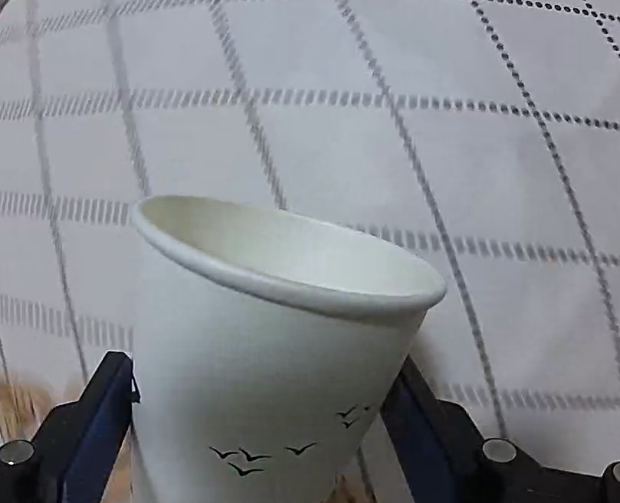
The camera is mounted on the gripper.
Compute the depth of the counter at (519, 82) in camera coordinates. Around 18.1 cm.
Compute the depth of the white paper cup at (270, 388) in camera coordinates. Around 8.2 cm.
Compute the depth of pixel (463, 15) in camera coordinates. Around 18.8 cm.
Compute the depth of pixel (376, 303) in camera coordinates. Around 7.9 cm.
Compute the depth of pixel (539, 21) in camera coordinates. Around 18.1 cm.
Compute the depth of pixel (566, 383) in camera coordinates. Around 16.6 cm.
